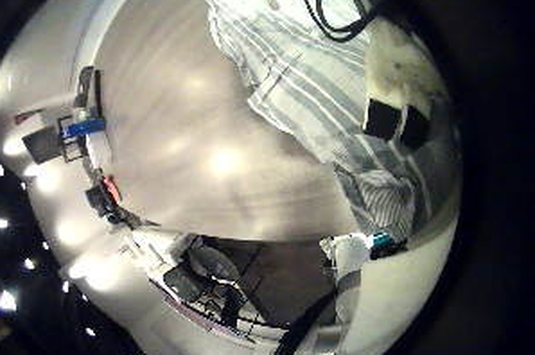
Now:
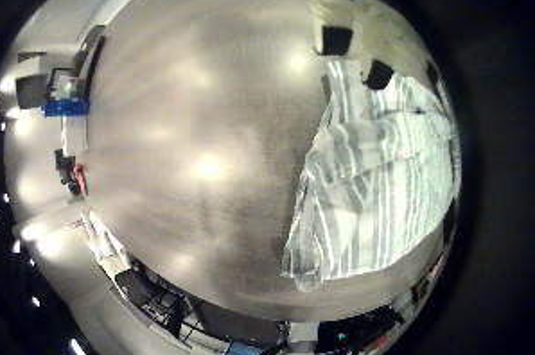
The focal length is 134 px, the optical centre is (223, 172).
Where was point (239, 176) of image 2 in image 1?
[203, 87]
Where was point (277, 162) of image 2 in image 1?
[218, 65]
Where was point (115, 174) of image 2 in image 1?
[137, 152]
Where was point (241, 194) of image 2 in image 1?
[209, 96]
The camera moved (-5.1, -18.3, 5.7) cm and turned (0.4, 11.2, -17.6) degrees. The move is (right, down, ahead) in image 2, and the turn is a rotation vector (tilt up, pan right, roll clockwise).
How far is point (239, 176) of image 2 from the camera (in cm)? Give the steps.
Match in image 1: (203, 87)
Lens distortion: too large to triangulate
Depth by eye ≈ 17.2 cm
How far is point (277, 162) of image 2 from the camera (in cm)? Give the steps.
Match in image 1: (218, 65)
Lens distortion: too large to triangulate
Depth by eye ≈ 15.0 cm
